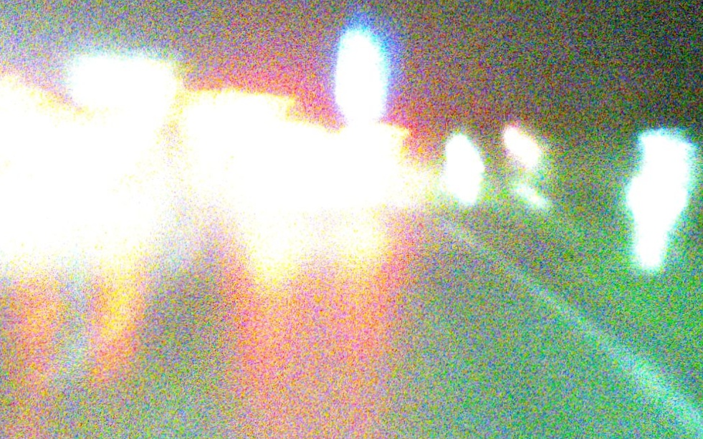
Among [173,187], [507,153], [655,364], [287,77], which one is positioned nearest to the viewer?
[655,364]

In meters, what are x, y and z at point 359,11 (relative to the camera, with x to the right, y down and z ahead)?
(0.23, -5.90, 70.23)

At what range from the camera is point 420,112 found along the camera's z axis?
70252mm

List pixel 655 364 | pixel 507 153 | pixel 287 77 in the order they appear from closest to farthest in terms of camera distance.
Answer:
pixel 655 364, pixel 507 153, pixel 287 77

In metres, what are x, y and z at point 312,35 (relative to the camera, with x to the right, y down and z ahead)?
(-1.13, -5.24, 70.20)

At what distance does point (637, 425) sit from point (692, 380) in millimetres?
2049

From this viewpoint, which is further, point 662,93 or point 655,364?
point 662,93

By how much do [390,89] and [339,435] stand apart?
58802 mm

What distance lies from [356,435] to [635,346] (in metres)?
5.06

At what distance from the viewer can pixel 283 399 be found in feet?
43.7

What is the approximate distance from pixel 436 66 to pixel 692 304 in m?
51.1

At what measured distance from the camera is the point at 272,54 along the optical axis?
70.1 meters

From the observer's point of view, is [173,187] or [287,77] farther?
[287,77]

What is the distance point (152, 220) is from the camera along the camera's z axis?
3679 cm

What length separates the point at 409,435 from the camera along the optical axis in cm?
1167

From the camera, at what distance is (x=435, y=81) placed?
7032 cm

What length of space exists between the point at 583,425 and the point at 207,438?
6.56 ft

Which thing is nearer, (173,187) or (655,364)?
(655,364)

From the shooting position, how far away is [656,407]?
12.9 m

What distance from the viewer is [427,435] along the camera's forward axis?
11677mm

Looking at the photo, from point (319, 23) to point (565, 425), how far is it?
58.2 metres

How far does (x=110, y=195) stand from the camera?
120 ft

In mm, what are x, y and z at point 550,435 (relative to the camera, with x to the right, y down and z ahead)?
(954, 1030, 11828)
